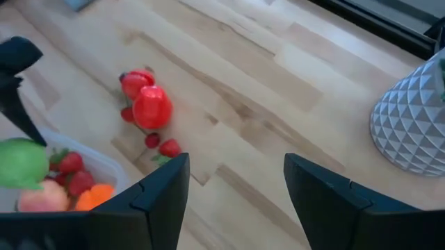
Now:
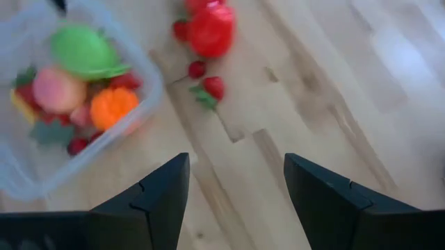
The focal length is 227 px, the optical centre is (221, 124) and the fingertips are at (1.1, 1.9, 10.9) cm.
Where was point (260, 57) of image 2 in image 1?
[198, 108]
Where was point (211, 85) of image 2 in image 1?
[167, 148]
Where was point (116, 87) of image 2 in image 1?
[91, 187]
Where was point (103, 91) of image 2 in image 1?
[82, 194]
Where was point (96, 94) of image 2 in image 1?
[77, 197]
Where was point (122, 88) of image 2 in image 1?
[97, 183]
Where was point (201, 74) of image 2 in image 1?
[157, 142]
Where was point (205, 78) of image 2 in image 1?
[161, 144]
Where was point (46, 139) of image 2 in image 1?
out of view
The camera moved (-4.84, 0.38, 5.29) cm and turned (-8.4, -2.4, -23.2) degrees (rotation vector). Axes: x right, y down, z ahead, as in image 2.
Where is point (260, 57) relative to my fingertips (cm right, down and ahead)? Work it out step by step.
Same point in image 1: (198, 108)
Lens distortion: small
Corrected for the turn = (198, 108) rotated by (8.4, 2.4, 23.2) degrees = (222, 69)
Shift in x = 222 - 260 = -38 px
Pixels from centre = 222 - 221 = 1 px
Depth = (focal length * move right - pixels from centre * move ahead) / shift = (227 * (-4.84) - 1 * 5.29) / (-38) = (-1098.68 - 5.29) / (-38) = -1103.97 / (-38) = 29.1 cm
Right of the camera = (x - centre x) * depth / focal length = (260 - 221) * 29.1 / 227 = 5.0 cm
Down from the camera = (y - centre y) * depth / focal length = (57 - 124) * 29.1 / 227 = -8.6 cm
From the fingertips = (right, down, depth) - fingertips = (5.0, -8.6, 29.1) - (1.1, 1.9, 10.9) = (3.9, -10.5, 18.2) cm
Would closing now pinch that exact spot? no
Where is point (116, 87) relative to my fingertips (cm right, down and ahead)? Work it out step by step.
Same point in image 1: (91, 187)
Lens distortion: small, but there's too little parallax to triangulate reliably
Depth: about 24.6 cm
Right of the camera = (x - centre x) * depth / focal length = (116 - 221) * 24.6 / 227 = -11.4 cm
Down from the camera = (y - centre y) * depth / focal length = (87 - 124) * 24.6 / 227 = -4.0 cm
From the fingertips = (right, down, depth) - fingertips = (-11.4, -4.0, 24.6) - (1.1, 1.9, 10.9) = (-12.5, -5.9, 13.7) cm
Would closing now pinch that exact spot? no
